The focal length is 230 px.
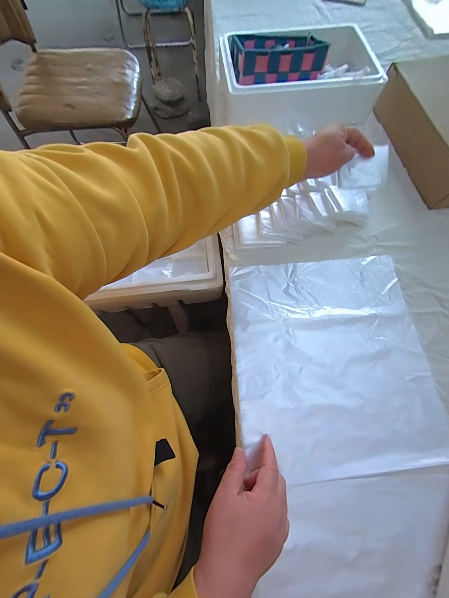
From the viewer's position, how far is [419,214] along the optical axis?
1.492 feet

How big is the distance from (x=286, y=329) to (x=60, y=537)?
322 millimetres

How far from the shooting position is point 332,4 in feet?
2.31

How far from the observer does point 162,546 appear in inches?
12.45

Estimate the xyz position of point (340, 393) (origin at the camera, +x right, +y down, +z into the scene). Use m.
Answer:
(0.176, 0.143, 0.352)

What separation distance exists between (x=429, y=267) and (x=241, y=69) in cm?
50.8

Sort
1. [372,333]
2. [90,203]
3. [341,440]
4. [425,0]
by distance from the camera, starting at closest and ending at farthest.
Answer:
1. [90,203]
2. [341,440]
3. [372,333]
4. [425,0]

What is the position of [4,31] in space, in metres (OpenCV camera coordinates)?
(-0.675, -0.821, 0.714)

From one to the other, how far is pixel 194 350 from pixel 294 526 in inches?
11.31

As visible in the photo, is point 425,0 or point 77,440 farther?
point 425,0

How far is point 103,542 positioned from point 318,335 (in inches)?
13.29

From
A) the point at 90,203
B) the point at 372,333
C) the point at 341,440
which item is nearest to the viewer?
the point at 90,203

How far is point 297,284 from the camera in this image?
39.9 centimetres

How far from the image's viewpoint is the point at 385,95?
1.595ft

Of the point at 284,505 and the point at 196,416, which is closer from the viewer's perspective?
the point at 284,505

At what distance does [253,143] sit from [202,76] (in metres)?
1.21

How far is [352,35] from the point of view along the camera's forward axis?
50.7 centimetres

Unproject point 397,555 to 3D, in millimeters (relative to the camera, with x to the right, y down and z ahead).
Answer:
(217, 321, 291)

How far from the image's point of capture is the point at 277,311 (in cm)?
38.3

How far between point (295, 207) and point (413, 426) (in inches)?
15.20

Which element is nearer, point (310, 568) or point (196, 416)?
point (310, 568)

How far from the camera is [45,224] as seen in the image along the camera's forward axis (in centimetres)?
14.7

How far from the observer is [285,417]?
13.42 inches
